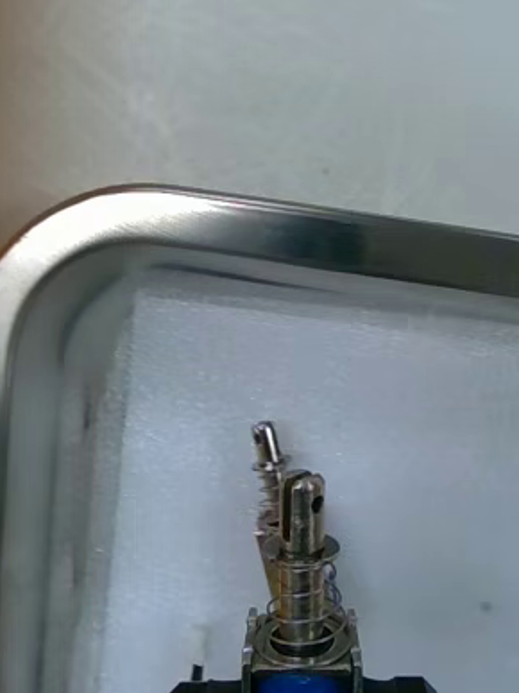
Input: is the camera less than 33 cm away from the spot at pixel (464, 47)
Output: Yep
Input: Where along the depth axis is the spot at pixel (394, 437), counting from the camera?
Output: 17.0 cm from the camera.
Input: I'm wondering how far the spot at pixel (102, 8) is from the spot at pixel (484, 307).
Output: About 11.1 cm apart.
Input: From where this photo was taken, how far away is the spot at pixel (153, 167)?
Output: 16.7 cm.
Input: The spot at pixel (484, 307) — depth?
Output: It's about 16.3 cm away.
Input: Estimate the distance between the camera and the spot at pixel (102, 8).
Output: Estimated at 16.4 cm.
